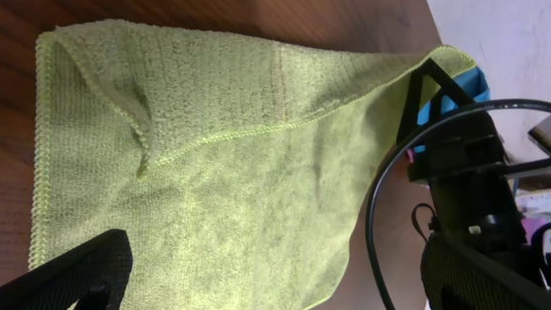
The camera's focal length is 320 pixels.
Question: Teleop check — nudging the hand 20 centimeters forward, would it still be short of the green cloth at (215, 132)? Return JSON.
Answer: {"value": false}

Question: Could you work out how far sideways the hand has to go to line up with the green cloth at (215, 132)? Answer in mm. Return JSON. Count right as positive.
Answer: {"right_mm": -34}

